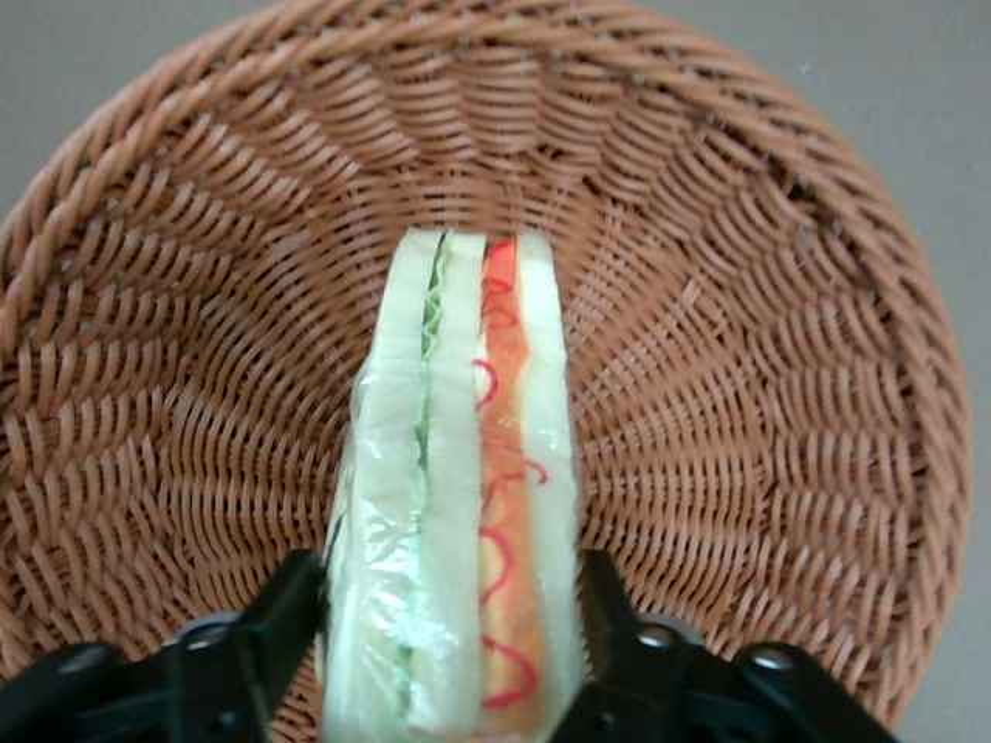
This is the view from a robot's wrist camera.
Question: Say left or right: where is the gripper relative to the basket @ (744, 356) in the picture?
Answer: left

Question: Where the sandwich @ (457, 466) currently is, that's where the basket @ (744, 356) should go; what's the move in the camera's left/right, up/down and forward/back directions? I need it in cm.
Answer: 9.5 left, 2.8 down, 7.1 back

